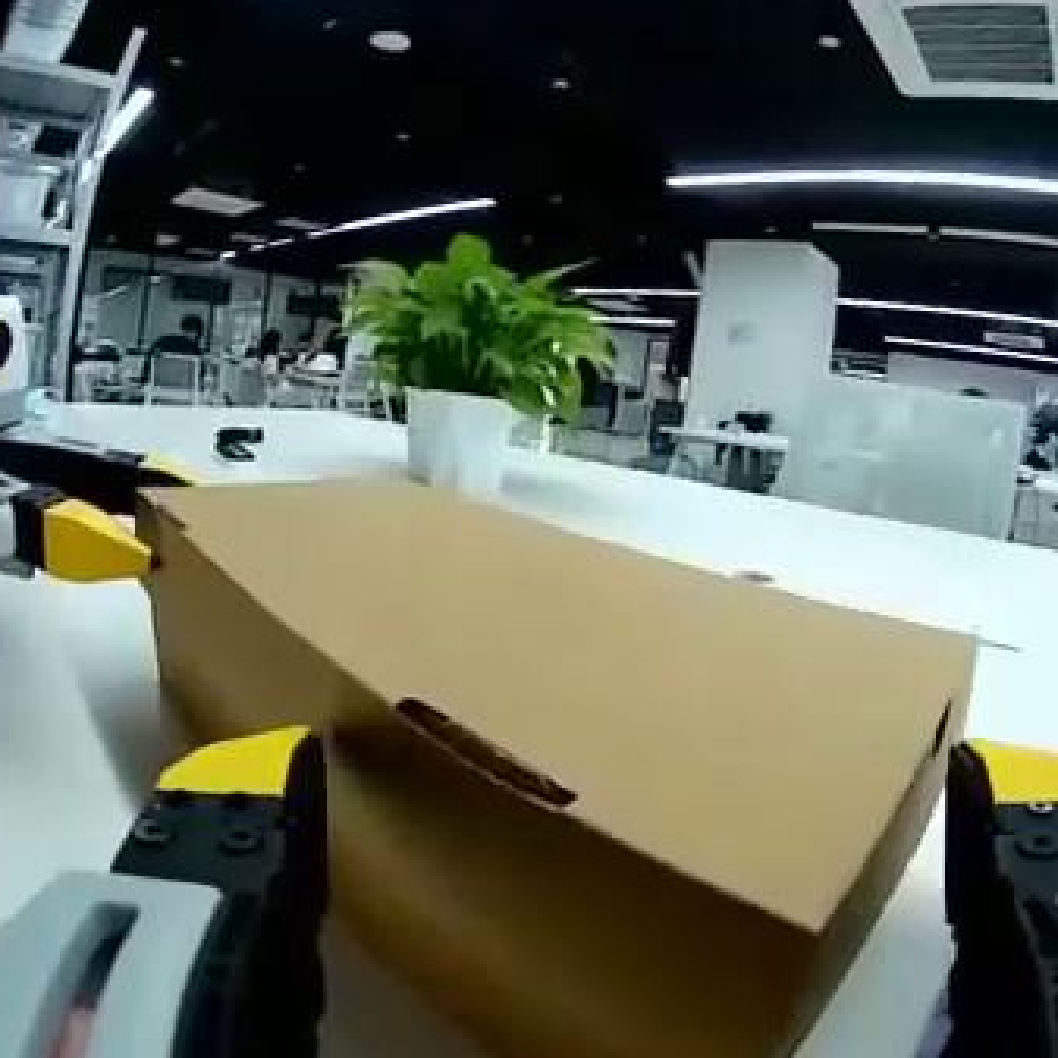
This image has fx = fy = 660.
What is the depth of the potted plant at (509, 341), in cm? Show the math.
Real size ≈ 27.2 cm
Edge pixels: (403, 389), (587, 307)
Apparent size = √((587 - 403)² + (389 - 307)²) = 201 px
Depth = focal length × real size / apparent size = 660 × 27.2 / 201 = 89.3 cm
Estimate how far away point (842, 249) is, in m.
5.39
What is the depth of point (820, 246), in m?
5.46
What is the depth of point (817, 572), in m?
0.66
